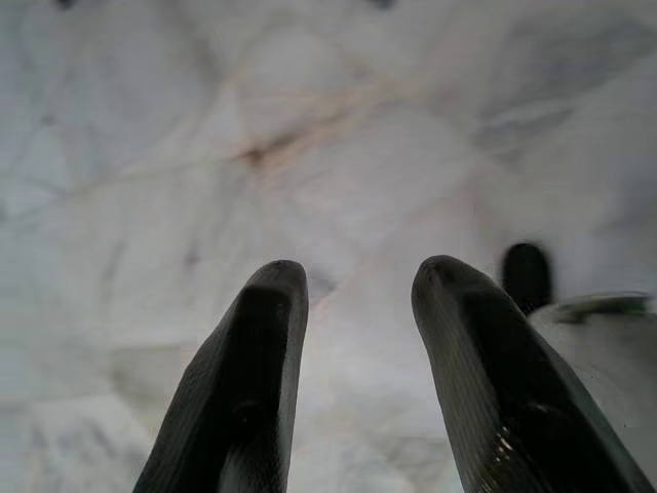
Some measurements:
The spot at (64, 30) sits 85.9 centimeters from the camera.
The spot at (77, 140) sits 85.2 centimeters from the camera.
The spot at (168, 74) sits 81.1 centimeters from the camera.
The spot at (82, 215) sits 85.0 centimeters from the camera.
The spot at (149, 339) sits 81.2 centimeters from the camera.
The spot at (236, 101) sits 78.0 centimeters from the camera.
